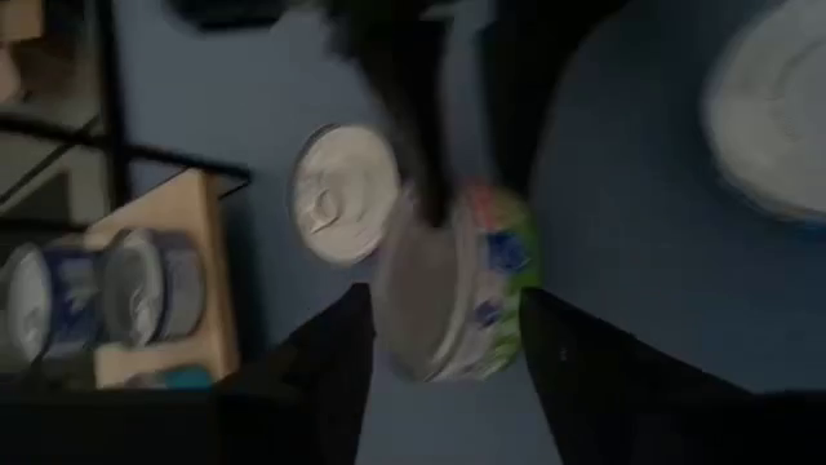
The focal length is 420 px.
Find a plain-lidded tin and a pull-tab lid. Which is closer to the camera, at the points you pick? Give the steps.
Plain-lidded tin: pixel (152, 277), depth ≈ 26.8 cm
Pull-tab lid: pixel (345, 182), depth ≈ 24.2 cm
Depths: 24.2 < 26.8
Answer: pull-tab lid
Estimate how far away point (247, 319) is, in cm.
33.5
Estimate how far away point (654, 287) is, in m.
0.186
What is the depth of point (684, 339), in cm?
17.9
